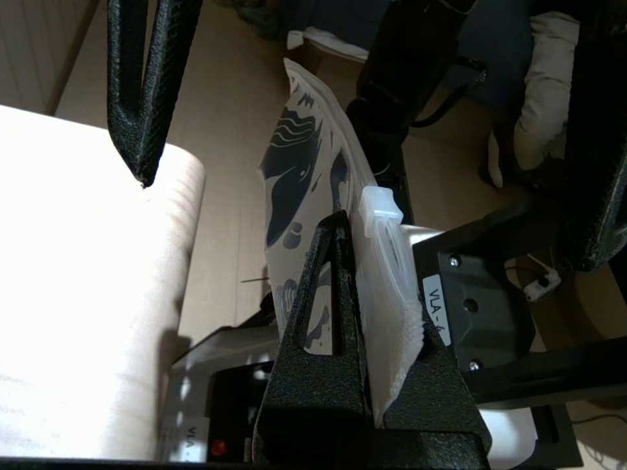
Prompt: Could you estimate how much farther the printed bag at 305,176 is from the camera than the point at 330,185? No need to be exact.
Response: 2 cm

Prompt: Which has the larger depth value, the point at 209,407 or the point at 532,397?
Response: The point at 209,407

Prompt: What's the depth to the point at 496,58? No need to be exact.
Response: 147 cm

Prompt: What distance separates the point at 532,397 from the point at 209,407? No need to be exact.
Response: 70 cm

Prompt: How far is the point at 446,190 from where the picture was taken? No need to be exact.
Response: 173 cm

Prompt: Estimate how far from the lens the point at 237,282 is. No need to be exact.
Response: 120 cm

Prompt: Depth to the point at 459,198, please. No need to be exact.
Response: 173 cm

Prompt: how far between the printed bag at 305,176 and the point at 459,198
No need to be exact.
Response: 169 cm

